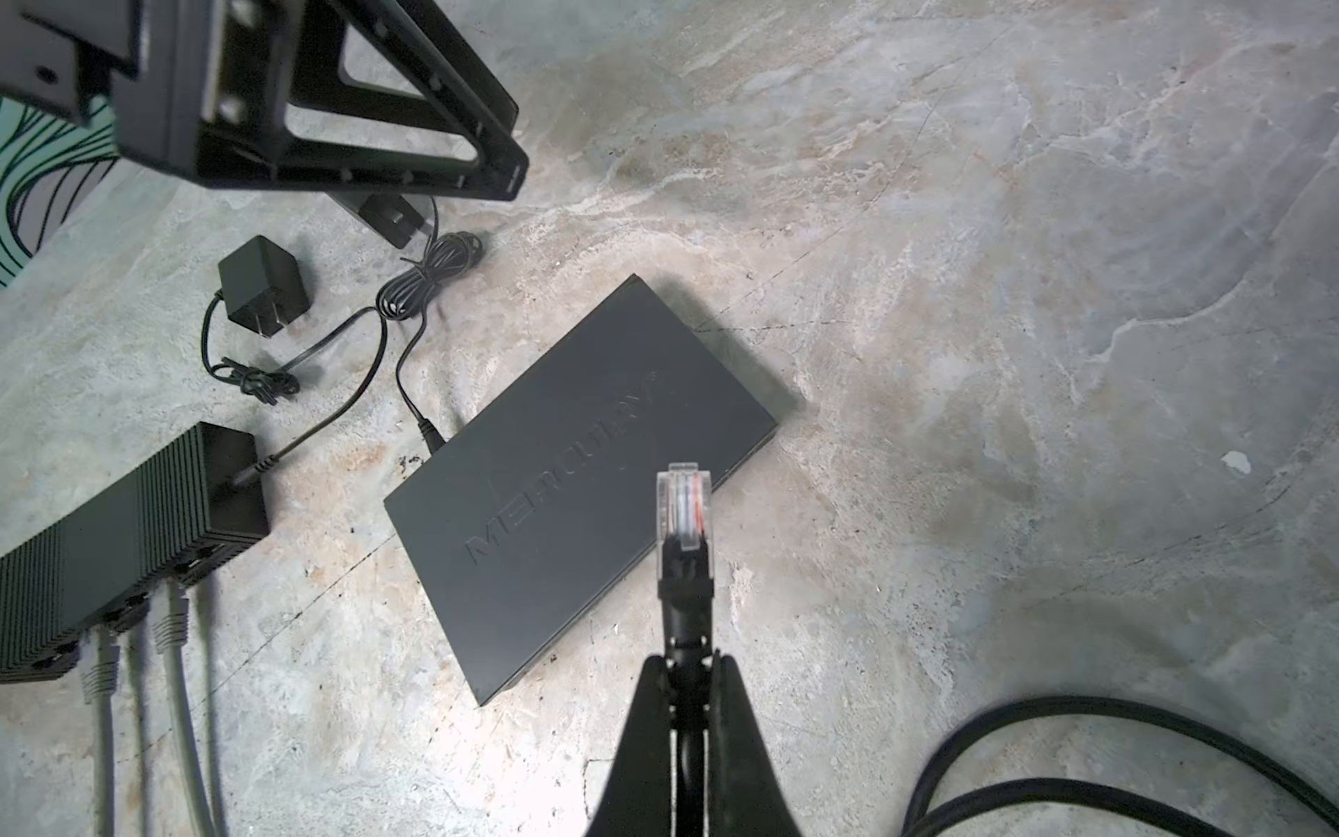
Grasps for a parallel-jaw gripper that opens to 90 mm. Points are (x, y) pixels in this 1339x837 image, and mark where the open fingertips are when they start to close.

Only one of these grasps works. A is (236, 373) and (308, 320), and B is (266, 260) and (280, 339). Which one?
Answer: B

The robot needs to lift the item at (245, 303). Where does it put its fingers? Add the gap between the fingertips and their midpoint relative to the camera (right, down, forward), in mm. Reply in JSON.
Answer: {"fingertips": [[227, 345], [322, 239]], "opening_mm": 88, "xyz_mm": [-277, -76, 315]}

